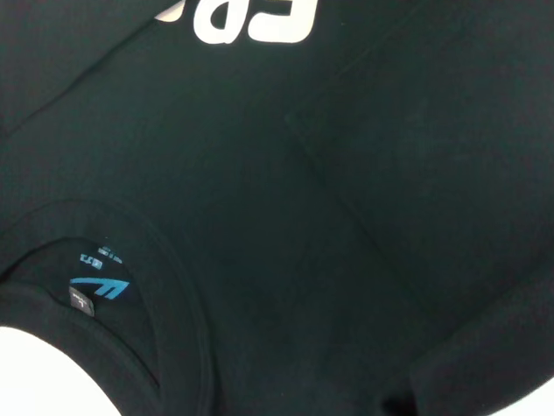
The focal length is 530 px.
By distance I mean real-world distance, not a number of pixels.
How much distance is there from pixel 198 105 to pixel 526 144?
154 millimetres

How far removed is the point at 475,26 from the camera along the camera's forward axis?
0.692 feet

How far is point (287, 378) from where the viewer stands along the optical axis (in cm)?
22.6

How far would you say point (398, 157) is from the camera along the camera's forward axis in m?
0.22

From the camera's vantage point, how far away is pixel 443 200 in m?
0.21

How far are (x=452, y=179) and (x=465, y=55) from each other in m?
0.05

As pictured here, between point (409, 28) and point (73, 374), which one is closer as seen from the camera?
point (409, 28)

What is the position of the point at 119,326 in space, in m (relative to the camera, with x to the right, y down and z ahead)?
(-0.081, 0.061, 0.274)

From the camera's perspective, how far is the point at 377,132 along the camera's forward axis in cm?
22.3

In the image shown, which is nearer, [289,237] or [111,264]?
[289,237]

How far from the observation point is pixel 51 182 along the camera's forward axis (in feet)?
1.03

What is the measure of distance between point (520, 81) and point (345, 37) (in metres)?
0.08

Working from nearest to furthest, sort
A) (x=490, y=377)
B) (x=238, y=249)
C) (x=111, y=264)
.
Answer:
(x=490, y=377) → (x=238, y=249) → (x=111, y=264)

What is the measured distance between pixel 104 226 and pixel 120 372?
77mm

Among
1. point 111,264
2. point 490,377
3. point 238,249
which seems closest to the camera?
point 490,377

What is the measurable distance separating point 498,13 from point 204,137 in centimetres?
14.2

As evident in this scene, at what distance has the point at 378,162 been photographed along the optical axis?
221 millimetres

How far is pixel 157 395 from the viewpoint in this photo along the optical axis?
0.26 meters

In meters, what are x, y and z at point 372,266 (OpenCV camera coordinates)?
(0.039, 0.024, 0.216)

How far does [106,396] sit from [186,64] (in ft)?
0.57

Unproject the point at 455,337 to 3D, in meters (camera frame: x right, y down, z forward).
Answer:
(0.066, 0.048, 0.197)

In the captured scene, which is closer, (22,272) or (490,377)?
(490,377)

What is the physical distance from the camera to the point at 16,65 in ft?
1.12
